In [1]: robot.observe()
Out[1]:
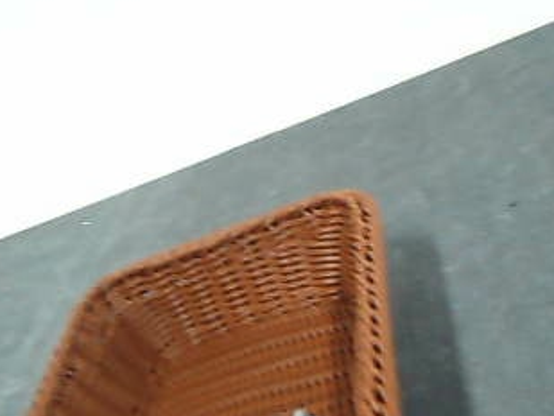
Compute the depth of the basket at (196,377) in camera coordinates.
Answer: 472 mm
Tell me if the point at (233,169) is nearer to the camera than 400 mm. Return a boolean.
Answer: False
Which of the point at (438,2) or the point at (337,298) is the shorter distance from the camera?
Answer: The point at (337,298)
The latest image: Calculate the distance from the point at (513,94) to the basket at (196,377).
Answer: 350 mm
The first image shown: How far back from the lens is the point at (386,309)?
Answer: 370 mm
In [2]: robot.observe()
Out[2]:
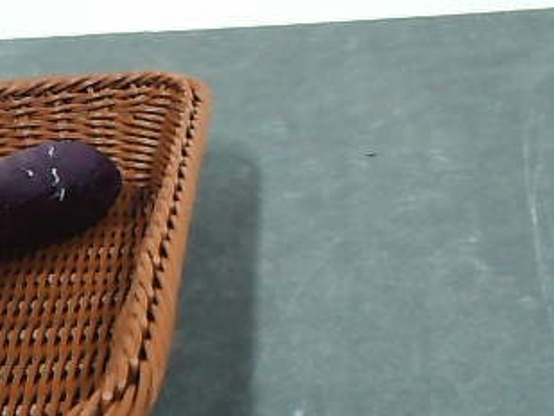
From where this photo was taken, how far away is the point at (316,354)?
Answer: 335 mm
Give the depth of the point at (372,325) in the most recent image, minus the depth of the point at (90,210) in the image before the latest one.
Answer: -478 mm
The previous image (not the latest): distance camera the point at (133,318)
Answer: 505 mm
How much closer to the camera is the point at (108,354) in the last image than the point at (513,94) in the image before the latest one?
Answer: 320 mm
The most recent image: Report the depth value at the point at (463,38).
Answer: 688 mm
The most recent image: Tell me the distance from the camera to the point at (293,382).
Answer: 319 mm
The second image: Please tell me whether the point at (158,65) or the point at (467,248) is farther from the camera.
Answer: The point at (158,65)
